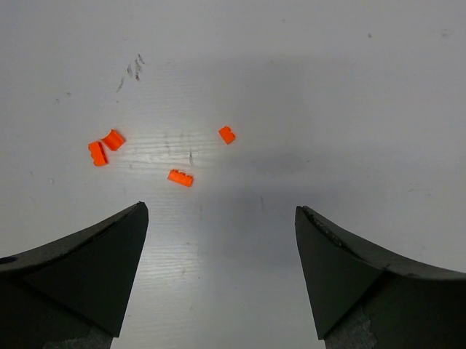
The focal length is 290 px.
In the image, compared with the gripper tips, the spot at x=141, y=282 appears lower.
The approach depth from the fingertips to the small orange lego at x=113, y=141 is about 13 centimetres.
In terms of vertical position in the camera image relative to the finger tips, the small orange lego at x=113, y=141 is further up.
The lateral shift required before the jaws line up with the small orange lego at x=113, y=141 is 11 centimetres left.
